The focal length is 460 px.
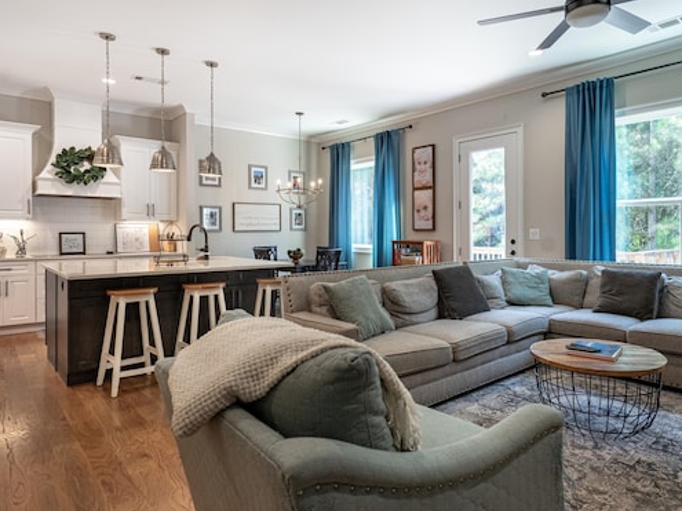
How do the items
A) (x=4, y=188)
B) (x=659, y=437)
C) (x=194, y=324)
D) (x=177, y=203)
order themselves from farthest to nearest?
(x=177, y=203) > (x=4, y=188) > (x=194, y=324) > (x=659, y=437)

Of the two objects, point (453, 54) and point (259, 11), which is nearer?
point (259, 11)

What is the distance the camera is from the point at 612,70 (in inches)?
179

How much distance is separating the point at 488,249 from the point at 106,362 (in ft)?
14.1

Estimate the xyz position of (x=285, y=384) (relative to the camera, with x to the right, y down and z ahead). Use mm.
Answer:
(-119, 287, 1046)

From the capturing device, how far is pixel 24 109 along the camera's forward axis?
6.16m

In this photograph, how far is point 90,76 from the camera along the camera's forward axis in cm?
539

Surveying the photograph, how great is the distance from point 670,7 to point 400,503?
4282 mm

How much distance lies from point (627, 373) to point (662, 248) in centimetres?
268

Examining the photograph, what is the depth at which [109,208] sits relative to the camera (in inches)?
268

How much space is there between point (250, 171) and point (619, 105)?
5.41m

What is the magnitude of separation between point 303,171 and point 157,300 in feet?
15.4

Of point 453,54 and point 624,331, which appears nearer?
point 624,331

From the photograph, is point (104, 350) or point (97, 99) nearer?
point (104, 350)

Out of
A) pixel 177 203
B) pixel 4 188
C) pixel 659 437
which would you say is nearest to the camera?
pixel 659 437

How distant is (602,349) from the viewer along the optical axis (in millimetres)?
2630

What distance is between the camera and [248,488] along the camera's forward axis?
3.44ft

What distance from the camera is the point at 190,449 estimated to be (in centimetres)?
141

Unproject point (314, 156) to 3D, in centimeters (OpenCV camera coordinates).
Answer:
(-46, -182, 853)

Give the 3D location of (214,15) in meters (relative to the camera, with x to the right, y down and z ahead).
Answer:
(-1.01, -1.93, 3.82)

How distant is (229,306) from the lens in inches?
182

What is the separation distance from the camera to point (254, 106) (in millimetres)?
6553

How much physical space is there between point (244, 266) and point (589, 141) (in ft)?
12.2
